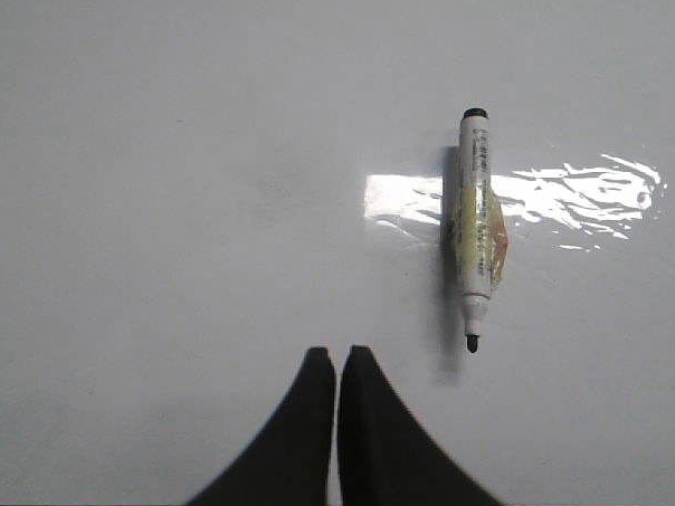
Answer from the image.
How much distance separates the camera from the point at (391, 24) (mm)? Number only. 336
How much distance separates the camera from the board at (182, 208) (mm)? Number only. 288
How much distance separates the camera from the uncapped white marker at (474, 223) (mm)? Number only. 261
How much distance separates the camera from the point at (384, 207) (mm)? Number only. 294
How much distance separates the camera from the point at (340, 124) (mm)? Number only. 310
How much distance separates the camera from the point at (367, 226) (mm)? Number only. 290
